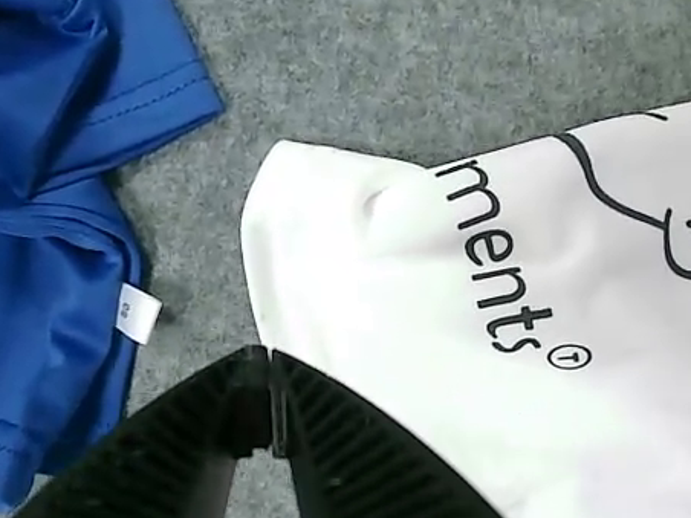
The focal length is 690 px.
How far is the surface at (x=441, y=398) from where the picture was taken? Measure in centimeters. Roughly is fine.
19 cm
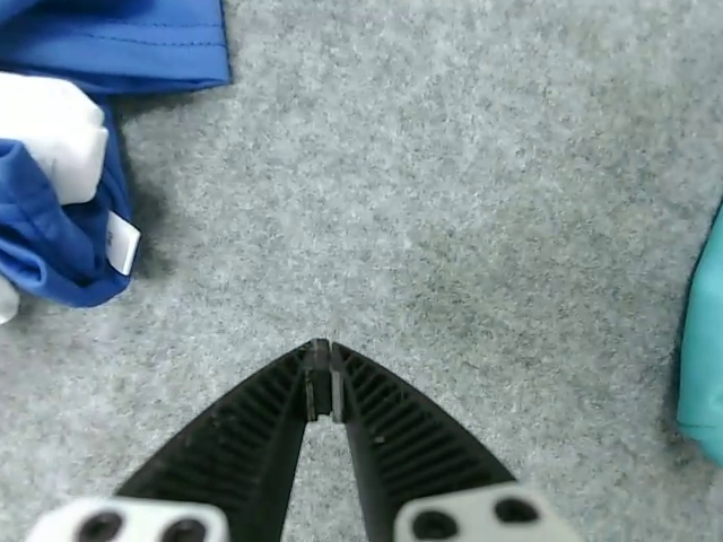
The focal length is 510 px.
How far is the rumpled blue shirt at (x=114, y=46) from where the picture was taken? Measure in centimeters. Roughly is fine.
15 cm
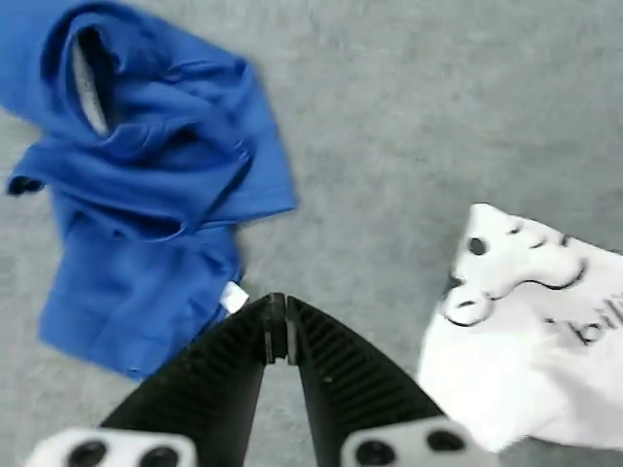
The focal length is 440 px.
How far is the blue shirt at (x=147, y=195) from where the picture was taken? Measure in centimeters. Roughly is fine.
23 cm
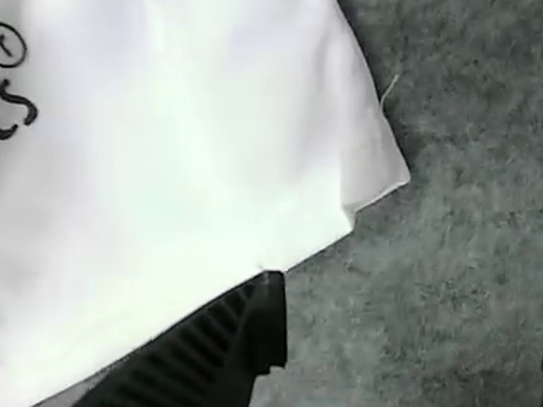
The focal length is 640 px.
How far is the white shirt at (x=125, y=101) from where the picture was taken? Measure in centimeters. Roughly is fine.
17 cm
